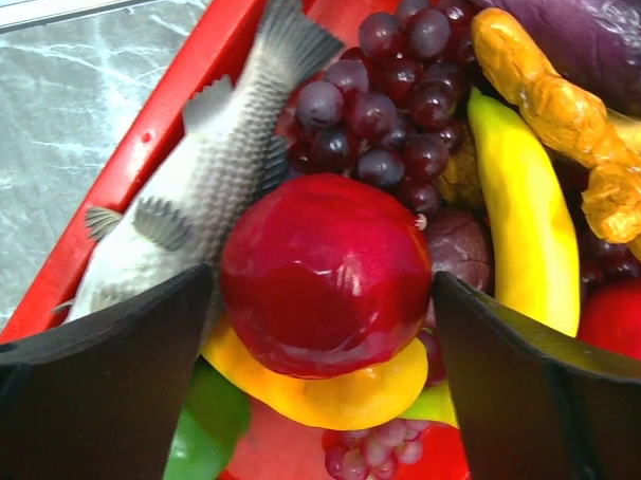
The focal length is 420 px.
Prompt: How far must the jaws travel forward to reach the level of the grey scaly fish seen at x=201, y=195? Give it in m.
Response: ~0.023 metres

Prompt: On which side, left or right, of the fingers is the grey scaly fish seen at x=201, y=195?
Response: left

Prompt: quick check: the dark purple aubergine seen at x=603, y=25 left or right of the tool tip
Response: right

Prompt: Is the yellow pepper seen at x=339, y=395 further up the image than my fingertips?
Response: no

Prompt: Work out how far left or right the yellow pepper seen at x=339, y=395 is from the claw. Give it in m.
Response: 0.007 metres right

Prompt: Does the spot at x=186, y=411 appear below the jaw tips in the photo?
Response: yes

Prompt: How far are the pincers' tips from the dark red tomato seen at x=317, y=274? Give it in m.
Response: ~0.030 metres

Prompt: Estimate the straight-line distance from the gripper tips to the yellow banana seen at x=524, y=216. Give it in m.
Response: ~0.087 metres

